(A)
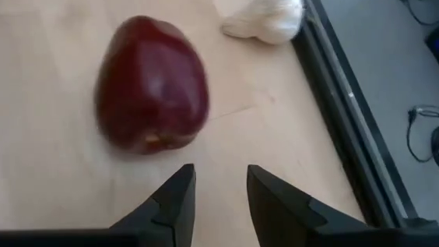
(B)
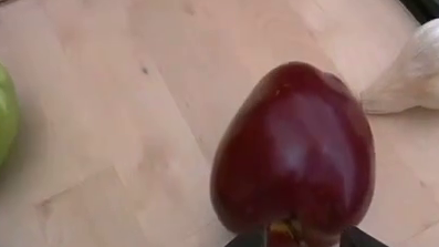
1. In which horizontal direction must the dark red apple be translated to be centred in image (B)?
left
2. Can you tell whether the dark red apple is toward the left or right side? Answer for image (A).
left
